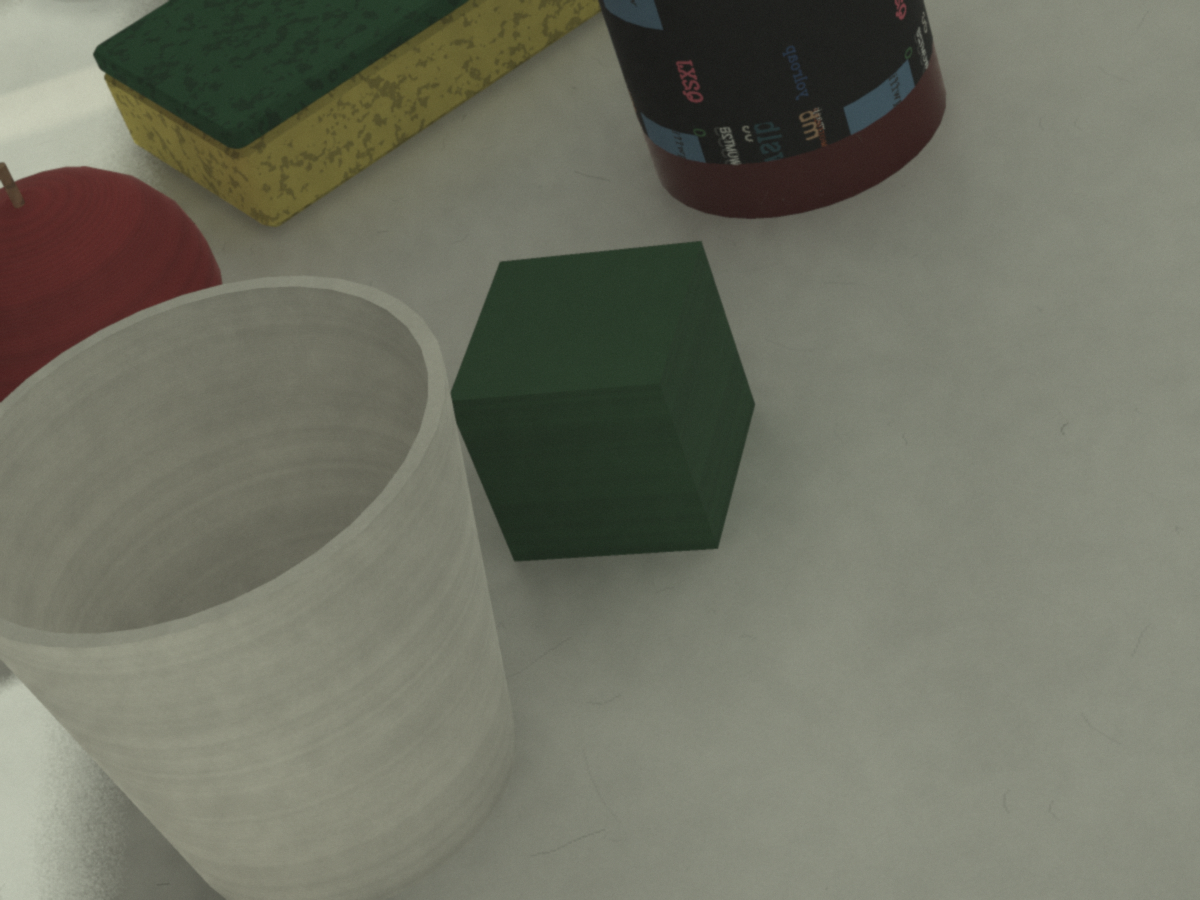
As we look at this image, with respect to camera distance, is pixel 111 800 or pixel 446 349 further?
pixel 446 349

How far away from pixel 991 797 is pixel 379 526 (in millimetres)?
114

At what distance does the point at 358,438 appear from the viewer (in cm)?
50.4

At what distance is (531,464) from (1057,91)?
0.543ft

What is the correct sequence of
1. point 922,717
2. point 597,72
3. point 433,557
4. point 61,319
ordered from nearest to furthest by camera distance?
point 433,557
point 922,717
point 61,319
point 597,72

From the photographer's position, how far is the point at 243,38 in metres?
0.678

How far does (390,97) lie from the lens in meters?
0.669

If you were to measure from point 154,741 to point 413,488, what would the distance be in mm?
60

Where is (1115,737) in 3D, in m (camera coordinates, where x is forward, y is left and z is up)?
(0.468, -0.087, -0.048)

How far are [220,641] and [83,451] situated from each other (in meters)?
0.082

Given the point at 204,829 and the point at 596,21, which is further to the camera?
the point at 596,21

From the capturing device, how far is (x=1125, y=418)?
52.8 cm

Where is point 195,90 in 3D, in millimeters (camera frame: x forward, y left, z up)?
(665, 97, 86)

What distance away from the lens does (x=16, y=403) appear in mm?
488

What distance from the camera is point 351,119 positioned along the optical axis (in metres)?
0.664

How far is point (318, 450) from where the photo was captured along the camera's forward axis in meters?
0.510

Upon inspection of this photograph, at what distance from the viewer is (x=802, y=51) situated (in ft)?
1.915
